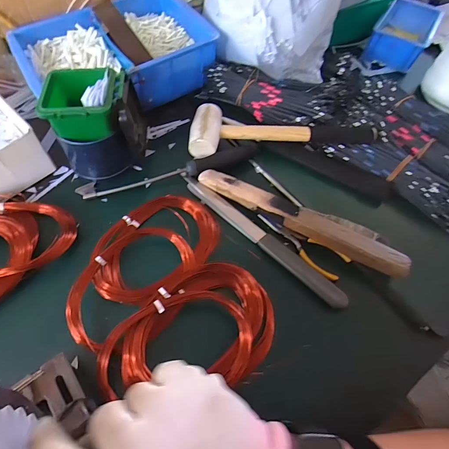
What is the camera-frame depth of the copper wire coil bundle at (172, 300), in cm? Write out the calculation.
Edges: (65, 309), (273, 308)
True size across the line of sight ≈ 23.7 cm
Size in pixels = sqrt((273 - 65)^2 + (309 - 308)^2) = 208 px
Focal length ≈ 300 px
Distance from the camera = focal length * true size / size in pixels = 300 * 23.7 / 208 = 34.2 cm
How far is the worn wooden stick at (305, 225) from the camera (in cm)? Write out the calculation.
Edges: (203, 171), (410, 270)
True size across the line of sight ≈ 29.4 cm
Size in pixels = sqrt((410 - 203)^2 + (270 - 171)^2) = 229 px
Distance from the camera = focal length * true size / size in pixels = 300 * 29.4 / 229 = 38.5 cm
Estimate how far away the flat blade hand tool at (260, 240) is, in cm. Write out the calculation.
Edges: (188, 179), (346, 307)
True size across the line of sight ≈ 26.1 cm
Size in pixels = sqrt((346 - 188)^2 + (307 - 179)^2) = 203 px
Distance from the camera = focal length * true size / size in pixels = 300 * 26.1 / 203 = 38.6 cm
